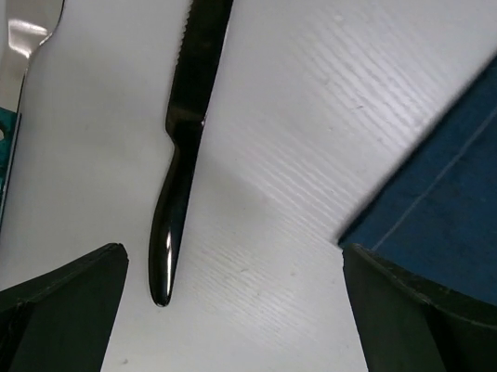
**Q: how far are the fingertips from the blue placemat seen at [456, 217] in cm? No need to be exact. Leave out the unit.**
14

**Hey, is the shiny steel fork seen at [33, 4] within 10 cm of your fingertips right now?**
No

